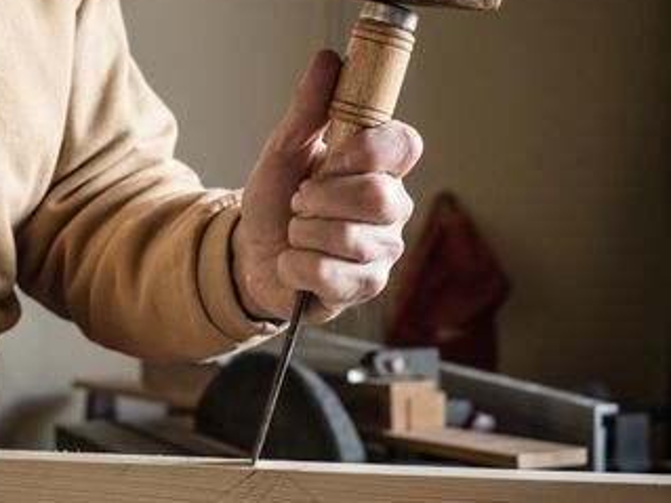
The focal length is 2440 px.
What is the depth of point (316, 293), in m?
1.34
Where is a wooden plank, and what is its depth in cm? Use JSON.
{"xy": [489, 449], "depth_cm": 199.6}
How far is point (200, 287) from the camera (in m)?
1.49
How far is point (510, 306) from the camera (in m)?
3.02
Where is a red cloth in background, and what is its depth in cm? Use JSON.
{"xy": [451, 291], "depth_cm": 296.0}
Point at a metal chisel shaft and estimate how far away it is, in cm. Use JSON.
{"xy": [280, 371], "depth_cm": 129.5}
